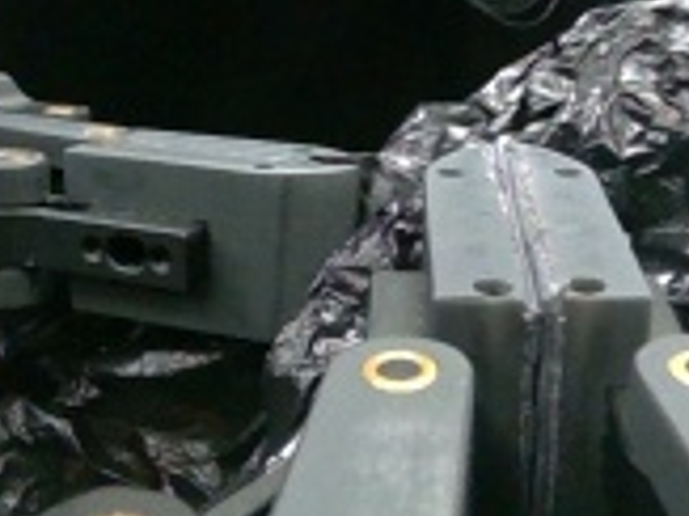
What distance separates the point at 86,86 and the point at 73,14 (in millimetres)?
105

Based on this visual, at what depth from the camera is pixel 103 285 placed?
0.447 ft

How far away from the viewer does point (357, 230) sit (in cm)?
13.4

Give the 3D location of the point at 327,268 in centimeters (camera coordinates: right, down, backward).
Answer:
(-0.2, 0.1, -13.1)

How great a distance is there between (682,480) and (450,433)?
16mm

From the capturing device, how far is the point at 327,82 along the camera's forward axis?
4.980 feet

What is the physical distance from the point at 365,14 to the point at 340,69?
10.0cm

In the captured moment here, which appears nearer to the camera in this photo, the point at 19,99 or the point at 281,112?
the point at 19,99

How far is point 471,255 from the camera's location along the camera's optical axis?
8.8cm

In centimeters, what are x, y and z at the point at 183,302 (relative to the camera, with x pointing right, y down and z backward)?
(-2.3, 0.6, -13.5)

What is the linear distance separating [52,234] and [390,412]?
7.7 cm

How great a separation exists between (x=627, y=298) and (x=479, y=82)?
161.1 centimetres

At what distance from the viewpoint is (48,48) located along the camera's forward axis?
1.297 metres

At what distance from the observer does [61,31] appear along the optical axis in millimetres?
1293

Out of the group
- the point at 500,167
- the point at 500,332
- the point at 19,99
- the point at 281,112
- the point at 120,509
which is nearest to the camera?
the point at 120,509

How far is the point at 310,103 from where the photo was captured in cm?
151.9

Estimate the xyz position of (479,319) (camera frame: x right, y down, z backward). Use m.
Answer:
(0.012, 0.005, -0.081)

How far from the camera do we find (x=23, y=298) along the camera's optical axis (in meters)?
0.137

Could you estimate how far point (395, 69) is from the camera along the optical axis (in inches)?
61.62

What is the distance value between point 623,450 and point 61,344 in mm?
104

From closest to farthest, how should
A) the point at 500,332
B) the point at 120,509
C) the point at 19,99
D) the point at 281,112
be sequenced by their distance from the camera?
the point at 120,509, the point at 500,332, the point at 19,99, the point at 281,112

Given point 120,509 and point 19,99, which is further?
point 19,99

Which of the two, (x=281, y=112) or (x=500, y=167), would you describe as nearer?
(x=500, y=167)
